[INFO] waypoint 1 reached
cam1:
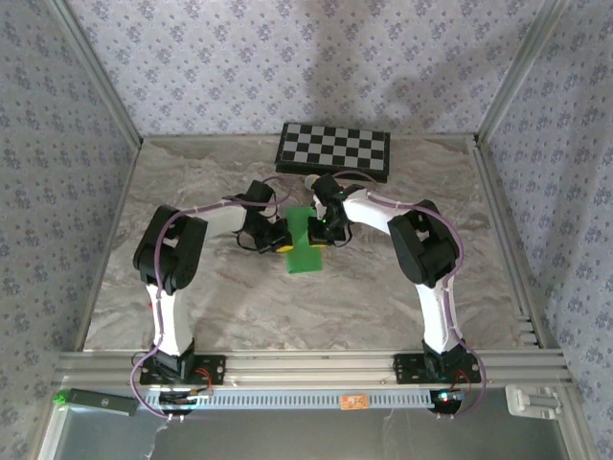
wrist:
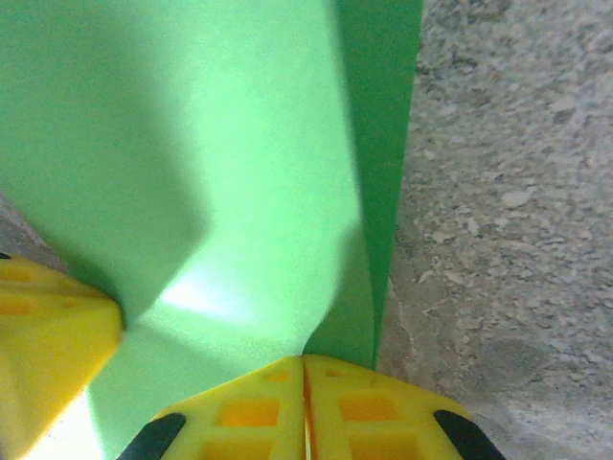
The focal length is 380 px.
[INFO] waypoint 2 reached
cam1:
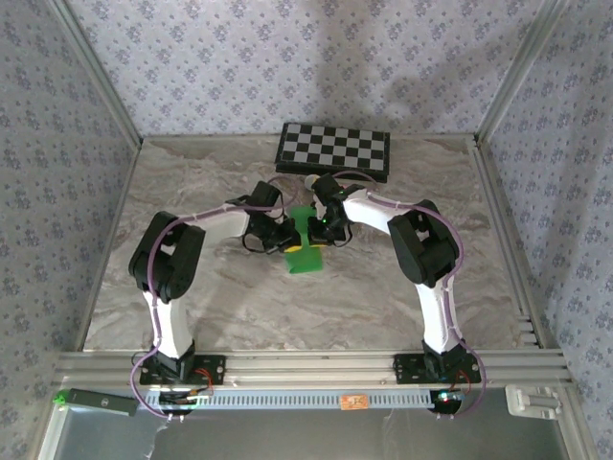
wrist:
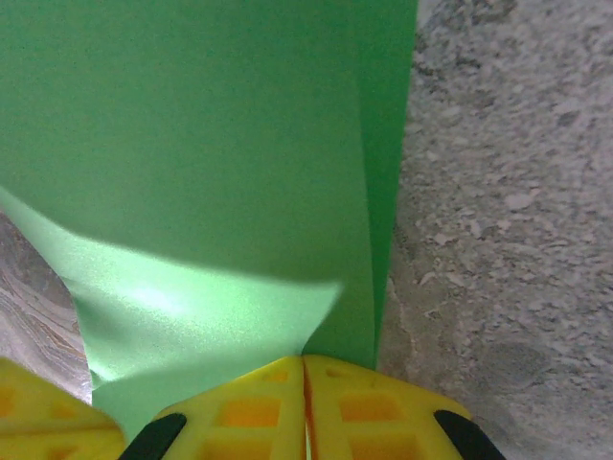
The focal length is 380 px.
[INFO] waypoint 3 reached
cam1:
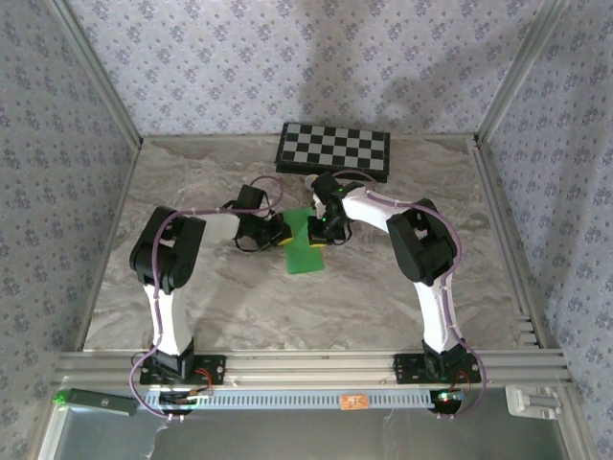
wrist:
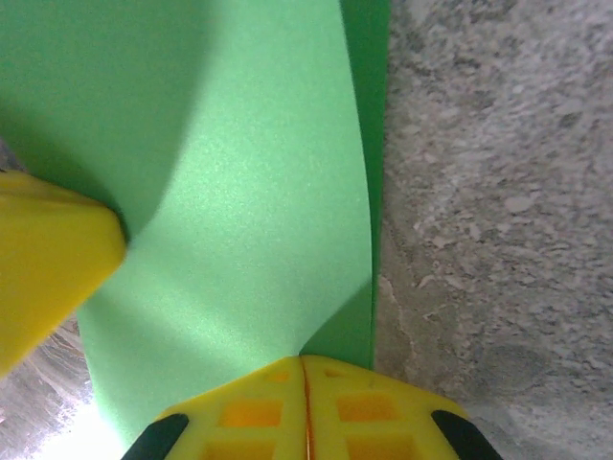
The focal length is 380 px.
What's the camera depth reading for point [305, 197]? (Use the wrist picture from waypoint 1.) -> Its depth is about 73 mm.
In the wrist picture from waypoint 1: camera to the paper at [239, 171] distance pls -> Maybe 77 mm.
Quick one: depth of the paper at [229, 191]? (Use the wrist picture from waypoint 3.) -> I'd say 77 mm.
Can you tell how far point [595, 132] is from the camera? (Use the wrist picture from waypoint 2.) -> Its depth is about 52 mm.
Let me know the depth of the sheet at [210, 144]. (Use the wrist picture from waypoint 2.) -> 76 mm, roughly.
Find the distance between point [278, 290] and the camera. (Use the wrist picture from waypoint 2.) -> The depth is 84 mm.
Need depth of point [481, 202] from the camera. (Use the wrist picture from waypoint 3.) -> About 60 mm from the camera.
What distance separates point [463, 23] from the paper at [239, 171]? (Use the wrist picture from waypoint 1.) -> I'd say 47 mm.
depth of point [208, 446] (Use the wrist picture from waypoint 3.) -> 57 mm or so.
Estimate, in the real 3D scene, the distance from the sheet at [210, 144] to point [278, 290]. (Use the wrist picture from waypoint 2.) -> ~35 mm
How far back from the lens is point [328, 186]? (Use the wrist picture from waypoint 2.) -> Somewhere near 70 mm.
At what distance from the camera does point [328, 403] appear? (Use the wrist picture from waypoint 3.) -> It's 66 mm away.
